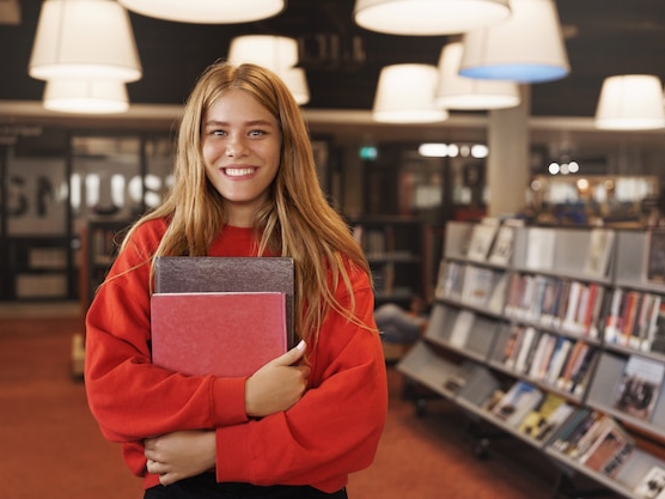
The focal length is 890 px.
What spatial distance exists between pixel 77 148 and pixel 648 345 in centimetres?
1130

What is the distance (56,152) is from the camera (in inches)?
551

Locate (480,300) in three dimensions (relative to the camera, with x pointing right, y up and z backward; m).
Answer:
(1.09, -0.38, -6.56)

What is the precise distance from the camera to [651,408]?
4.40m

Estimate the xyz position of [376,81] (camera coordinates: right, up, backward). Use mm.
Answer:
(671, 2576, -13635)

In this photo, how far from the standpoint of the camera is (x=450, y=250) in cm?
735

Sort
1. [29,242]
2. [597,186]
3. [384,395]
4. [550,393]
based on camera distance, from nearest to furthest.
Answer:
[384,395]
[550,393]
[29,242]
[597,186]

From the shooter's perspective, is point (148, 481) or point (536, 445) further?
point (536, 445)

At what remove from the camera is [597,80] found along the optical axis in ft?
47.1

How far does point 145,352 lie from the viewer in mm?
1773

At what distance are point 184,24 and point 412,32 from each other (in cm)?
922

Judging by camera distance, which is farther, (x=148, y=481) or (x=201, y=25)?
(x=201, y=25)

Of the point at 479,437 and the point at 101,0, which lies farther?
the point at 479,437

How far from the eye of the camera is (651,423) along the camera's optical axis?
14.3 ft

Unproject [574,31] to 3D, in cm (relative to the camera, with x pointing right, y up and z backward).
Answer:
(290, 260, -1061)

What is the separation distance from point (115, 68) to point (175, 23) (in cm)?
775

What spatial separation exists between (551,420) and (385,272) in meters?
5.18

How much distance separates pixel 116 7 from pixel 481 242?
326 cm

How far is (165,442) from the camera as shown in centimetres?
169

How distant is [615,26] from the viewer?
11.6 meters

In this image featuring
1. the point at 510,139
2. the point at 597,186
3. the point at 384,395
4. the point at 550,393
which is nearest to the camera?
the point at 384,395

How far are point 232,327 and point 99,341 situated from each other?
262 millimetres

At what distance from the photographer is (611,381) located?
483 centimetres
